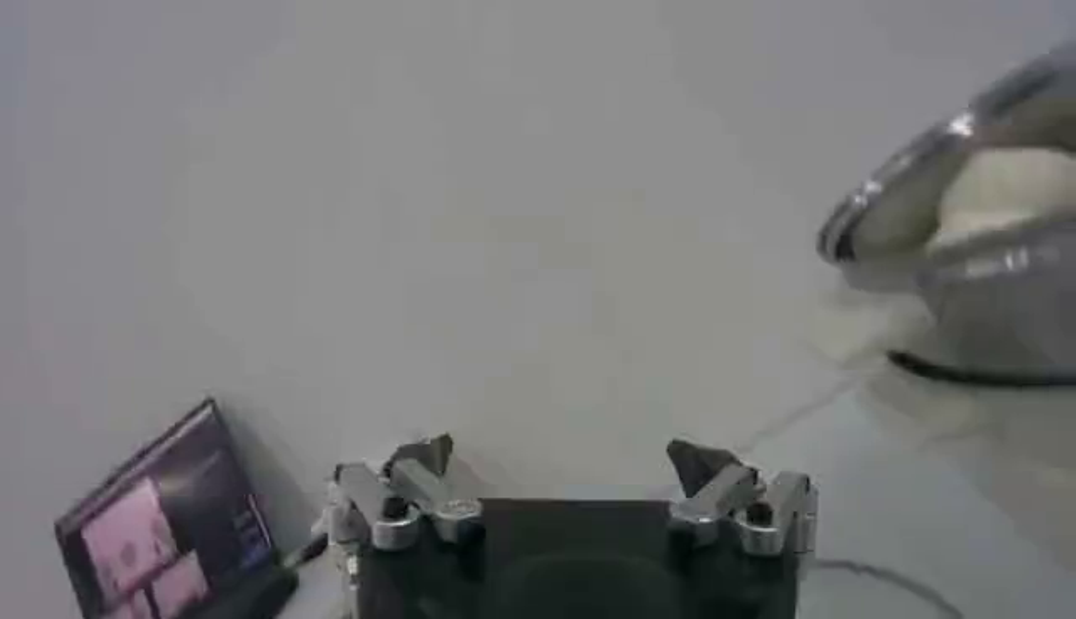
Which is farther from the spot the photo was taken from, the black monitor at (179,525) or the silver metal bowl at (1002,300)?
the black monitor

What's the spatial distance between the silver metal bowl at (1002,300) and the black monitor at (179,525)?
91.6 centimeters

